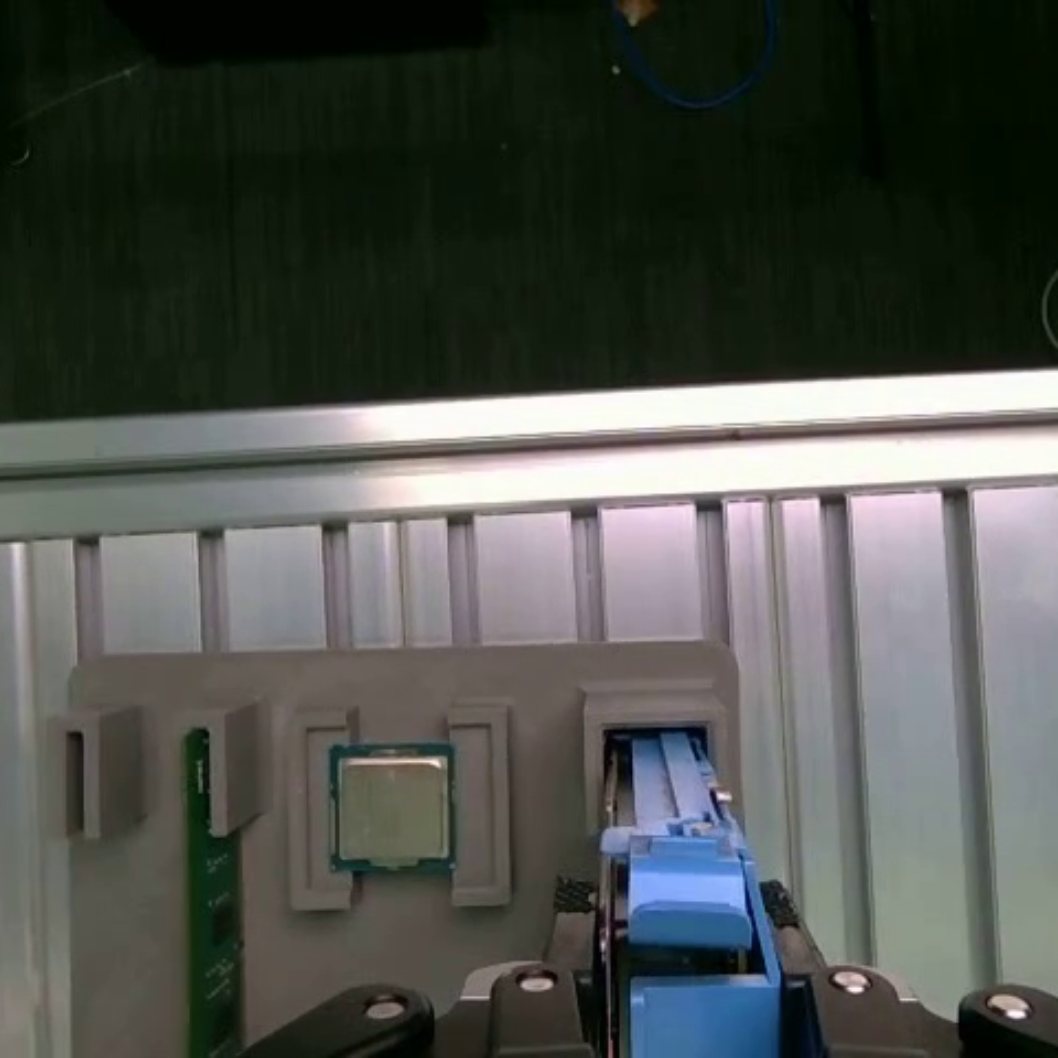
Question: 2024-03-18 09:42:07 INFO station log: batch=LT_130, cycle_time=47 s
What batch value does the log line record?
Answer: LT_130

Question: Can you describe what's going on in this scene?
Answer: A black gripper is holding a blue part at a slot in a grey holder, which also carries a square computer chip and a green circuit board. The holder sits on a grooved silver metal surface, with a dark area beyond its edge.

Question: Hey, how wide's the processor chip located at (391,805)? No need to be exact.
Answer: about 4 cm

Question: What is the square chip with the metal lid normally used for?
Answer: Running a computer's calculations

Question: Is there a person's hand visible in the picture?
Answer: No, there isn't.

